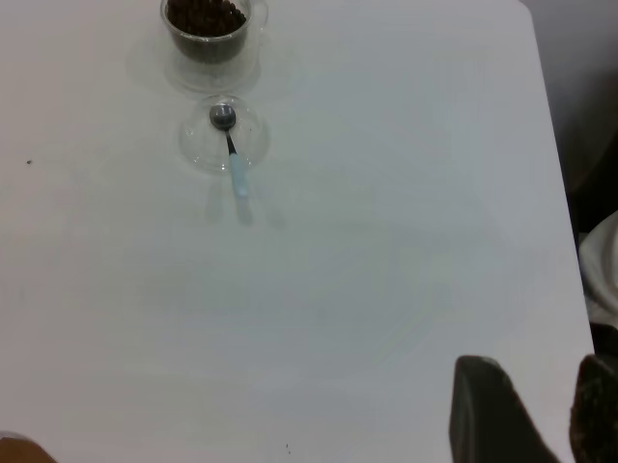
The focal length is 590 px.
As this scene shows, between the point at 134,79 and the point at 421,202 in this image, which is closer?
the point at 421,202

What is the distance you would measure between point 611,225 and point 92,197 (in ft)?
1.93

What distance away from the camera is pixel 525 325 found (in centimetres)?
50.4

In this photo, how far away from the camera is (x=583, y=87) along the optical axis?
0.94 m

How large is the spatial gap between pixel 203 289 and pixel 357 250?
14.1 cm

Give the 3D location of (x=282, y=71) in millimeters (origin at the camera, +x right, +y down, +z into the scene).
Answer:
(-23, -177, 630)

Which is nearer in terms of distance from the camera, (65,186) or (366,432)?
(366,432)

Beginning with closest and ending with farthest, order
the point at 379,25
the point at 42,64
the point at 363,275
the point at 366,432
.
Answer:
the point at 366,432, the point at 363,275, the point at 42,64, the point at 379,25

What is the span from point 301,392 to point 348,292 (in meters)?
0.10

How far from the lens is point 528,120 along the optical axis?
622 mm

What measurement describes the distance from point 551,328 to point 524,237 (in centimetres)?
8.9

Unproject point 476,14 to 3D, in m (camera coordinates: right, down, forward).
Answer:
(0.204, -0.263, 0.700)

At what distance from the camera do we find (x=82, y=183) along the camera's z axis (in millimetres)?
540

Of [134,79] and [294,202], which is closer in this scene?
[294,202]

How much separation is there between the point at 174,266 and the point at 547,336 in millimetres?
322

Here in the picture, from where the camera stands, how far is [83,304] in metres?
0.48

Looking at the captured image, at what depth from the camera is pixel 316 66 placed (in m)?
0.64

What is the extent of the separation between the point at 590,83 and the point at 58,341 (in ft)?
2.81

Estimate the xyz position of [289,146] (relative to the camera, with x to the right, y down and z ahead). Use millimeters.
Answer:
(-14, -90, 581)

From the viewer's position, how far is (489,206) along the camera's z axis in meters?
0.56

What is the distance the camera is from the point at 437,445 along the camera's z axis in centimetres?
44.9

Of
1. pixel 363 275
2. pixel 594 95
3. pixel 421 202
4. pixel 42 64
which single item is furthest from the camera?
pixel 594 95

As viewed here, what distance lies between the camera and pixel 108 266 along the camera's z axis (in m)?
0.50
